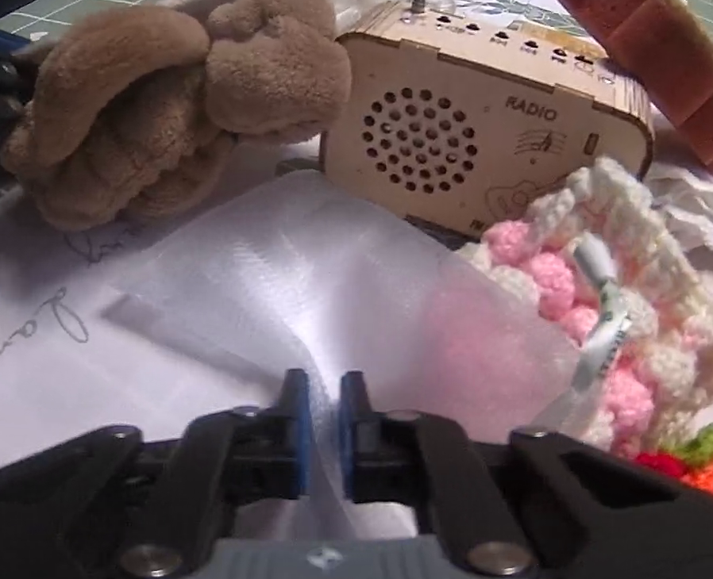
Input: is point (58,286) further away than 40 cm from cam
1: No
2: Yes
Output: 1: No
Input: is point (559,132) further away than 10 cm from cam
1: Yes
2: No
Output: 1: Yes
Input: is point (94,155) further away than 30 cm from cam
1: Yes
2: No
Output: 2: No
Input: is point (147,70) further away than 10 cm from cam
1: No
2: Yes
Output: 2: Yes
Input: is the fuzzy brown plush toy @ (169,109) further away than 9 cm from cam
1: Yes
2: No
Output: 1: Yes
